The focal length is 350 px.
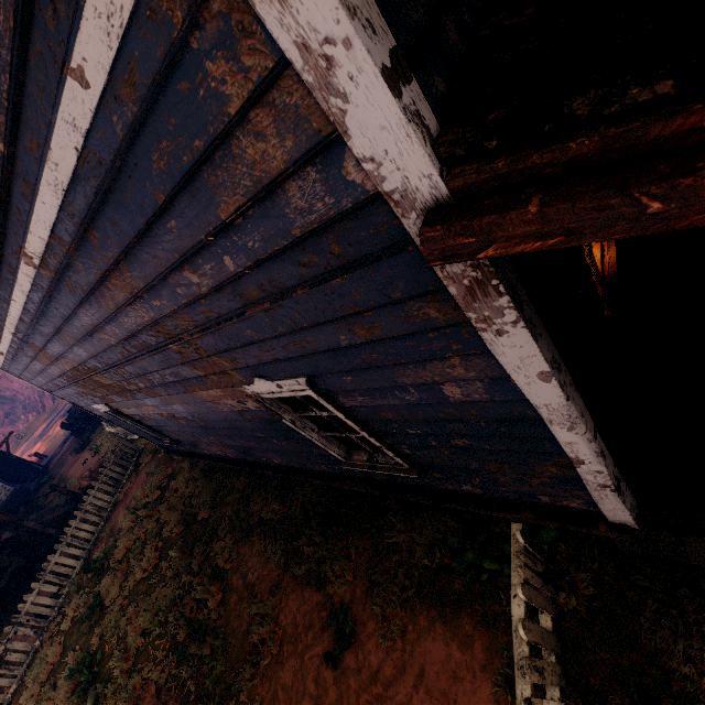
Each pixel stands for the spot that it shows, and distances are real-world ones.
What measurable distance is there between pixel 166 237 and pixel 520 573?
367 cm

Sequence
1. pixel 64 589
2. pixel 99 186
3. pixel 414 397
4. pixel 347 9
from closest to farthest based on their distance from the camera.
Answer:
pixel 347 9, pixel 99 186, pixel 414 397, pixel 64 589

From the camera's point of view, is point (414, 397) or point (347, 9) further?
point (414, 397)

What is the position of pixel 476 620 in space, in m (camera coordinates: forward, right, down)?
(3.88, 1.37, 2.95)

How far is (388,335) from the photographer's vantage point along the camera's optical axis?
5.79ft

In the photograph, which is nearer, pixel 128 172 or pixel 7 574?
pixel 128 172

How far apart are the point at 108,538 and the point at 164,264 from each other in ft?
42.6

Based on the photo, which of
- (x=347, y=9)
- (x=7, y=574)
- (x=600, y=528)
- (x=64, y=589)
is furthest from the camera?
(x=7, y=574)

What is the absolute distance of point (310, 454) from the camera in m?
4.48

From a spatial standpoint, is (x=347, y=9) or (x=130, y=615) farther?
(x=130, y=615)

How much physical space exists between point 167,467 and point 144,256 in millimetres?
11591

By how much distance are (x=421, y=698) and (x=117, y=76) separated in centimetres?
559

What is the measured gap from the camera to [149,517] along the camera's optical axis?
10.2 meters

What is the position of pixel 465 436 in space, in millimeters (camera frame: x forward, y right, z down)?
(2479, 794, 593)

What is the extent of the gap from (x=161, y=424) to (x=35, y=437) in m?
43.5

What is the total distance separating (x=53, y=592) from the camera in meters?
10.3

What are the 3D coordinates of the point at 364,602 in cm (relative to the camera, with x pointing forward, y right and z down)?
(496, 16, 351)

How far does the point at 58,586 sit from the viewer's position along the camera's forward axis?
35.1 ft

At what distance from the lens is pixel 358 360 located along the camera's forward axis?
2086 mm

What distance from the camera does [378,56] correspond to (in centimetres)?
86

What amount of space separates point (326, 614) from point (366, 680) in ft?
3.50

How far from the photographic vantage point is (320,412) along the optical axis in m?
3.22

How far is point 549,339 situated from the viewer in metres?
1.61
